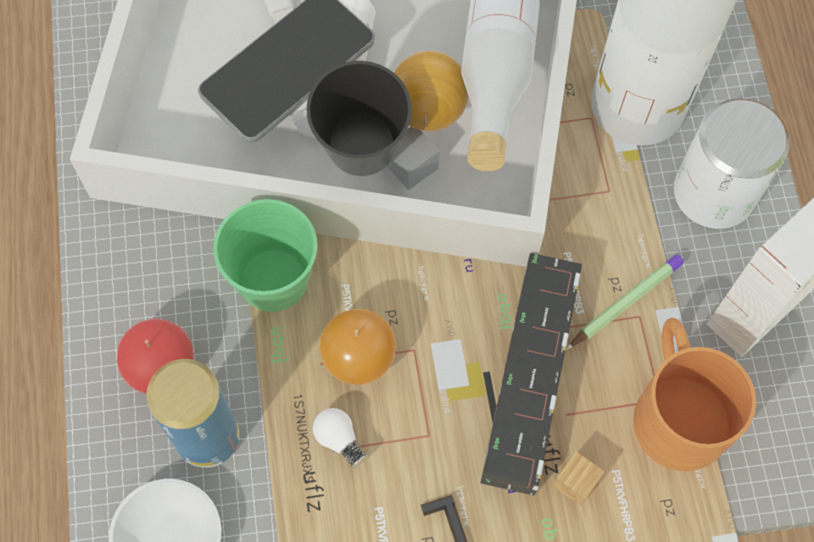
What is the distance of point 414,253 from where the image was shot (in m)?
1.091

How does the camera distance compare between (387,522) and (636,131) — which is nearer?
(387,522)

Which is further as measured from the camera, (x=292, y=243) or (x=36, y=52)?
(x=36, y=52)

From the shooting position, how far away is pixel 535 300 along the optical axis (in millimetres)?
1035

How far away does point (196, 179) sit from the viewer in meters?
1.033

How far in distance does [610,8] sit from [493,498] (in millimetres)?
488

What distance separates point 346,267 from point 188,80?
23.8cm

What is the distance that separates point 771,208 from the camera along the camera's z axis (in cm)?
111.3

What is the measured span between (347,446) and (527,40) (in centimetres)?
37.0

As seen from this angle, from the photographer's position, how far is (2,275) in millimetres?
1743

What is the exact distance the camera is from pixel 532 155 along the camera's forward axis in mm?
1125

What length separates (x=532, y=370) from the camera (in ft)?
3.321

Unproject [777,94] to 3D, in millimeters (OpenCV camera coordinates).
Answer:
(556, -265, 1862)

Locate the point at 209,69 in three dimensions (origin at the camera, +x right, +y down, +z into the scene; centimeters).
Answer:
(-18.4, -18.7, 115.5)

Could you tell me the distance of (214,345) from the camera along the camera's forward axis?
1.061 m

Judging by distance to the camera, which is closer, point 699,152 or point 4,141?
point 699,152

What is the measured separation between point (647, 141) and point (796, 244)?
9.55 inches
